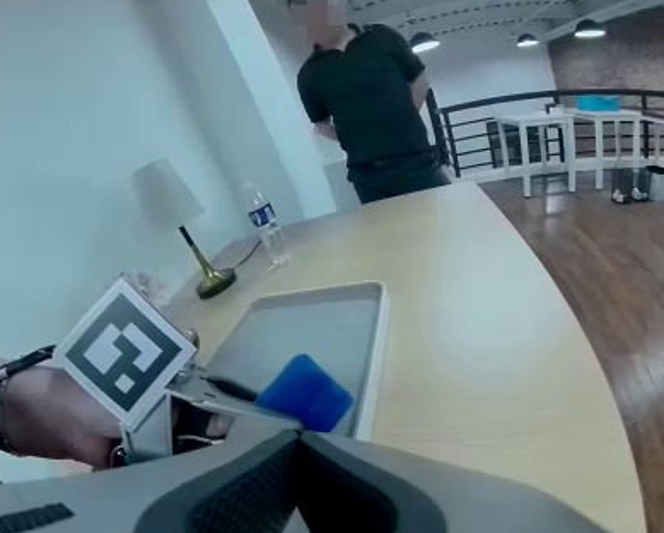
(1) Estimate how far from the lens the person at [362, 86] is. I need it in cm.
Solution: ~92cm
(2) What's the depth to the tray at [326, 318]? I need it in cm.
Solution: ~39cm
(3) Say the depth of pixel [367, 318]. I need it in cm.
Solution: ~36cm
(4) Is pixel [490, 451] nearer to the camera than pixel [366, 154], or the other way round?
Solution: Pixel [490, 451]
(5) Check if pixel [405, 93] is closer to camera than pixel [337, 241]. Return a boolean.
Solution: False
